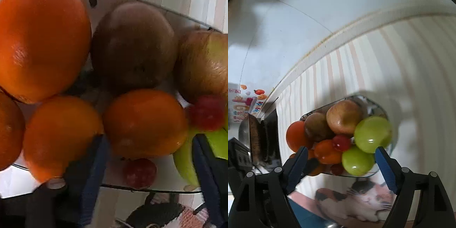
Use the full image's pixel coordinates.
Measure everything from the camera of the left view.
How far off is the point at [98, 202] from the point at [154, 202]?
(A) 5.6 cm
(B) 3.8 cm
A
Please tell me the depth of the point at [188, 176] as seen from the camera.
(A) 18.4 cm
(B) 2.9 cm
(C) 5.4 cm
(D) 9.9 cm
A
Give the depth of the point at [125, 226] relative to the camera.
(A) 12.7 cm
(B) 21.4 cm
B
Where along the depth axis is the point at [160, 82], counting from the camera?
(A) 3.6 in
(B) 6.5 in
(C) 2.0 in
B
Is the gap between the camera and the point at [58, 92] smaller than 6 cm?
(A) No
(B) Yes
A
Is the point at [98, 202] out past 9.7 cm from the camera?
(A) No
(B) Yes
B
